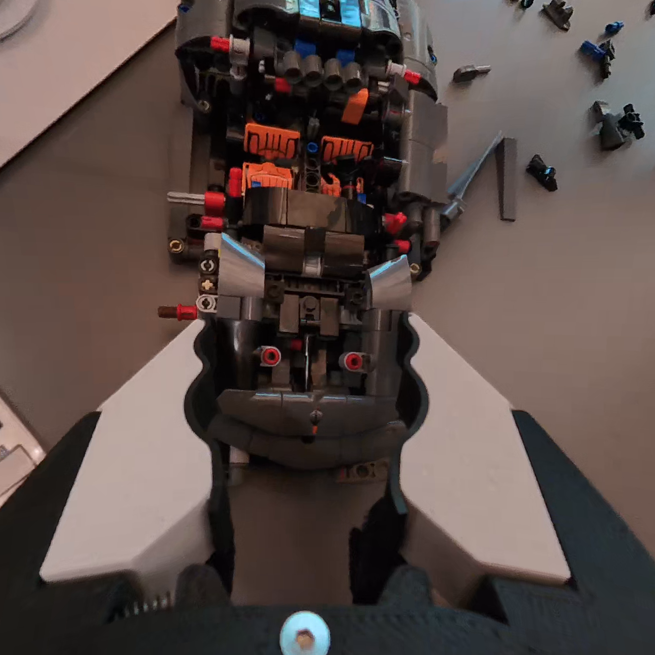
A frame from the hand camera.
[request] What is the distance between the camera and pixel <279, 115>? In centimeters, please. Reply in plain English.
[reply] Pixel <279, 115> lies at roughly 17.7 cm from the camera.
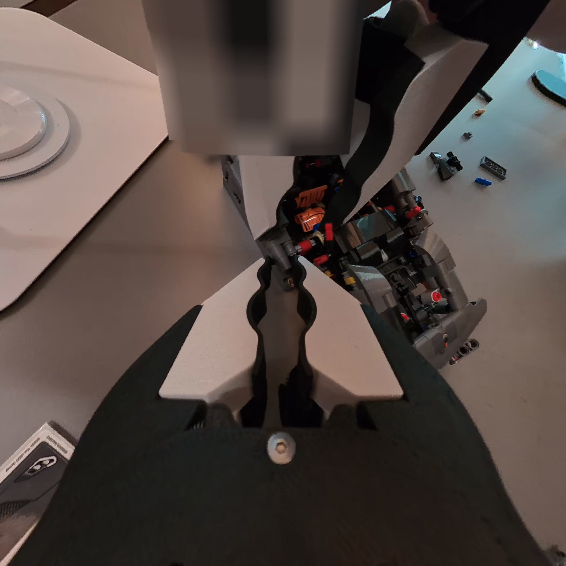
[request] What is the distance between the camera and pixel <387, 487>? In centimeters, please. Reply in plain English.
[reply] Pixel <387, 487> lies at roughly 4.4 cm from the camera.
